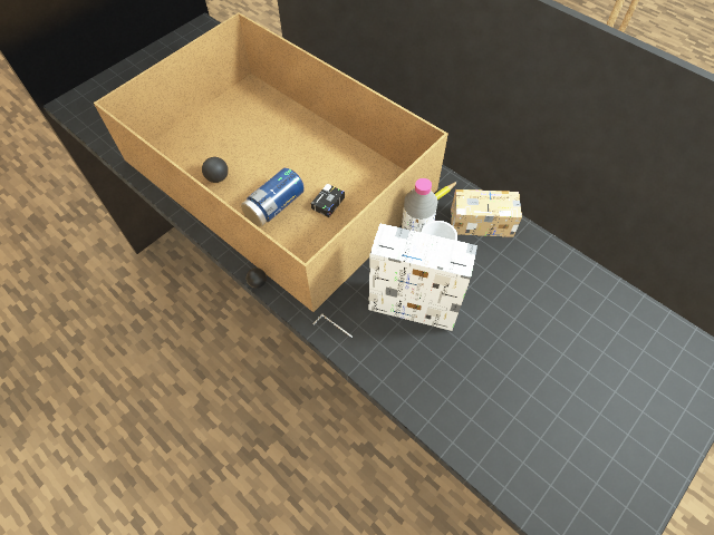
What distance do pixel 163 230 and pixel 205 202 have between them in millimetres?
1002

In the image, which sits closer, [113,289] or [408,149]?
[408,149]

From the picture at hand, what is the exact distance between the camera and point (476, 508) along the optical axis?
1463 millimetres

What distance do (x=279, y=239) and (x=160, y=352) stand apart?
2.721 feet

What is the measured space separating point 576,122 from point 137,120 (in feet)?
3.281

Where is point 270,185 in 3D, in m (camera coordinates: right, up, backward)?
(-0.179, 0.169, -1.100)

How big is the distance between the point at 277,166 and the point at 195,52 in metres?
0.316

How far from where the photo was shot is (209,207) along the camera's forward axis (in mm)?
1029

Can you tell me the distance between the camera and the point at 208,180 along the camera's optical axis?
116.6 cm

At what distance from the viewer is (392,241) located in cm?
86.6

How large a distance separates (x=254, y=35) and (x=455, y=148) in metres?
0.662

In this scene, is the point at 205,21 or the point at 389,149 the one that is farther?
the point at 205,21

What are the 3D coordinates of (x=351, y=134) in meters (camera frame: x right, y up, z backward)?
(-0.012, 0.314, -1.254)

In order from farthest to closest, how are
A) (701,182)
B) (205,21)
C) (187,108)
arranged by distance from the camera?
(205,21), (187,108), (701,182)

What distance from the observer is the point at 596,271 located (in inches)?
42.07

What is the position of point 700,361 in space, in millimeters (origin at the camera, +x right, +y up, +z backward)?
(624, -171, -968)

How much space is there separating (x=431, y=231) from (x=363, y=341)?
0.838 ft

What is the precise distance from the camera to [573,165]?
132.3 cm

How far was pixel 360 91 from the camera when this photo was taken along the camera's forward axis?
3.689ft

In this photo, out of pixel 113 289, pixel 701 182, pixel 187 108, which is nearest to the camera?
pixel 701 182

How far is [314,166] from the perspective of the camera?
1.214 metres

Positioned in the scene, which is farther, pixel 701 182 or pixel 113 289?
pixel 113 289

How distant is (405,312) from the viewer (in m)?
0.993
